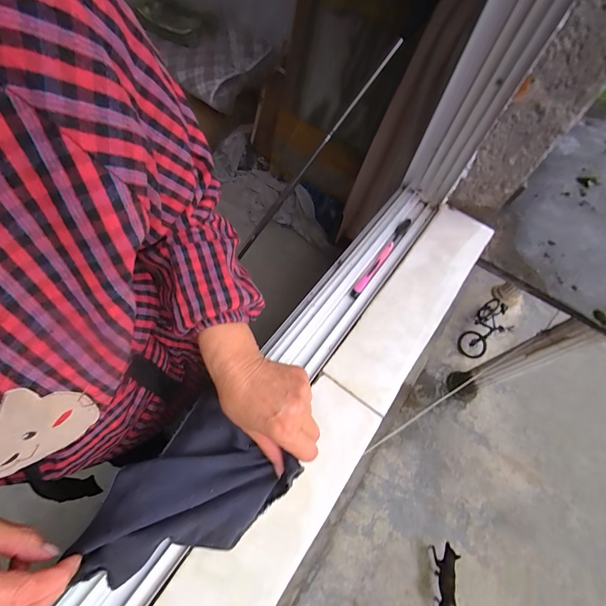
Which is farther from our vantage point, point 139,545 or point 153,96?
point 139,545

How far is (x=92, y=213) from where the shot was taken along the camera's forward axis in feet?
0.541

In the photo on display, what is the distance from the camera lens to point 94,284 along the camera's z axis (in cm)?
18.5

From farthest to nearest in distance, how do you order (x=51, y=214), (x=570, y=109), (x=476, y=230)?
(x=476, y=230), (x=570, y=109), (x=51, y=214)

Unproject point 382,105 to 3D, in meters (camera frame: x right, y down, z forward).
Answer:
(0.260, -0.651, 1.047)

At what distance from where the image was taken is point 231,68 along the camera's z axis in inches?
57.57

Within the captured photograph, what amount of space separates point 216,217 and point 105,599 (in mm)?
396

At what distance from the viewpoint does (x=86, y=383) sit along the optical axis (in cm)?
22.5

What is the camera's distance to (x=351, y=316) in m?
0.452

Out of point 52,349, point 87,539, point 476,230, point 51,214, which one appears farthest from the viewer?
point 476,230

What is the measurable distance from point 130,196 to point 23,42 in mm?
73

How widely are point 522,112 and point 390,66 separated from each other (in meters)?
0.589

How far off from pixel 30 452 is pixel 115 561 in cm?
13.4

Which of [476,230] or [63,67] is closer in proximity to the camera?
[63,67]

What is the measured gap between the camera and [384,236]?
1.721 ft

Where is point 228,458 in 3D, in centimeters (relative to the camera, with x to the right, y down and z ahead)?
(-7.9, 16.5, 32.7)

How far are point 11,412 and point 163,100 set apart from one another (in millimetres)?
236

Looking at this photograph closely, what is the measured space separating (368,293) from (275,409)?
0.246 metres

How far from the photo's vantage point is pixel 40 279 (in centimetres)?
17.6

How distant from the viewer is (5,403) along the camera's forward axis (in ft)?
0.597

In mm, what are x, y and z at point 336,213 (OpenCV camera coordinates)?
(181, -485, 1712)

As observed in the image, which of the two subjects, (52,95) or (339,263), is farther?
(339,263)

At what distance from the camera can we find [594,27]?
0.356 metres
